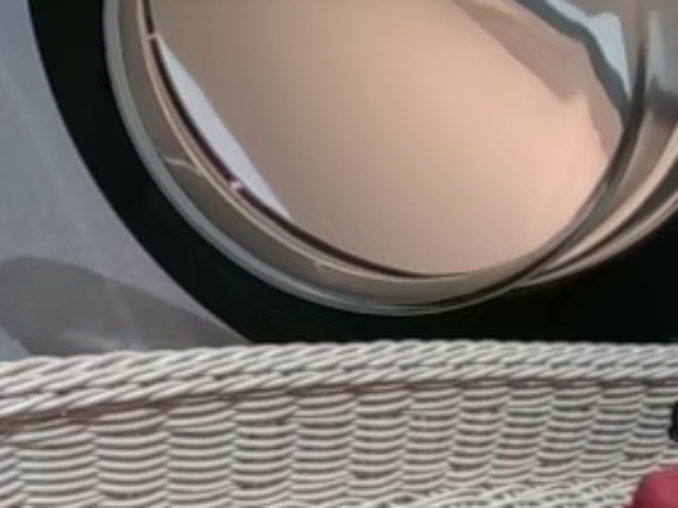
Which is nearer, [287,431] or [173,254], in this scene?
[287,431]

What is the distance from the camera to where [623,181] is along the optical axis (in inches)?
16.44

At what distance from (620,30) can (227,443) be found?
0.226 meters

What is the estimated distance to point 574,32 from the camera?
1.308 ft

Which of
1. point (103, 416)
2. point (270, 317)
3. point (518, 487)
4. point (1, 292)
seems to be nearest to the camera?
point (103, 416)

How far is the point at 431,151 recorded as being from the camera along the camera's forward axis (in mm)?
442

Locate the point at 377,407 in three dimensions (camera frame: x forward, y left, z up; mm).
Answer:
(319, -13, -52)

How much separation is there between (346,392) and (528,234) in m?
0.159

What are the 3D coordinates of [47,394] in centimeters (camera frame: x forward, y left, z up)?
(25.3, 8.1, -3.9)

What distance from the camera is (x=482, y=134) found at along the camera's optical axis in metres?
0.429

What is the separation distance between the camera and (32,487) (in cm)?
26.2

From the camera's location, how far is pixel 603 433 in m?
0.389

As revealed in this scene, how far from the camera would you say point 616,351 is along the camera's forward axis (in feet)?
1.212

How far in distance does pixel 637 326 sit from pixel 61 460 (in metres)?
0.304

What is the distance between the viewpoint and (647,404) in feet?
1.291

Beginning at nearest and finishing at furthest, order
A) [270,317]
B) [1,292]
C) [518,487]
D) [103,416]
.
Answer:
1. [103,416]
2. [518,487]
3. [270,317]
4. [1,292]

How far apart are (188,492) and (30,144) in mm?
788

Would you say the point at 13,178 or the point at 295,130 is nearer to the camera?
the point at 295,130

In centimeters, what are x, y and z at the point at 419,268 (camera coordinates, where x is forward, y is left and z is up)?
(46.7, -3.7, -0.8)

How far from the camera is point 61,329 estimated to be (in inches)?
32.26

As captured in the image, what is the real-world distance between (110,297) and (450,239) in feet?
1.610

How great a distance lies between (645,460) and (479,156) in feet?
0.477
